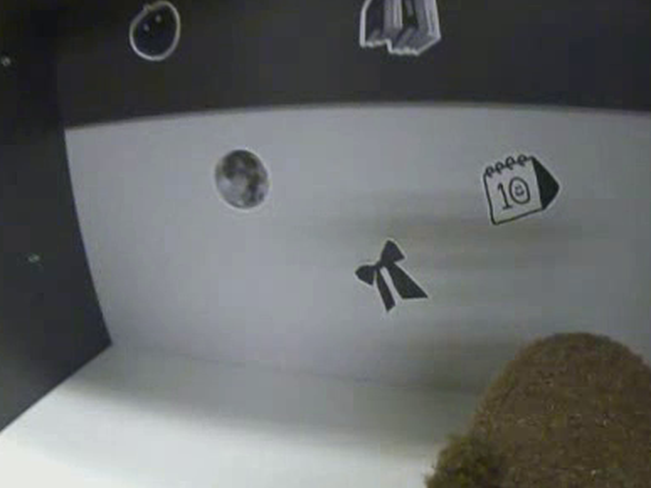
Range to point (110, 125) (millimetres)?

~366 mm

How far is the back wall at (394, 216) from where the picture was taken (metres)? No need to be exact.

~0.32 m

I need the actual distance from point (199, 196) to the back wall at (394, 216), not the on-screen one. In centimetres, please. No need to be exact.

~14 cm

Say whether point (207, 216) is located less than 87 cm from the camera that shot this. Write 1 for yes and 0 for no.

1

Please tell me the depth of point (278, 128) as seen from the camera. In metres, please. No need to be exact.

~0.32 m

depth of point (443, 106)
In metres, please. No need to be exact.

~0.28 m

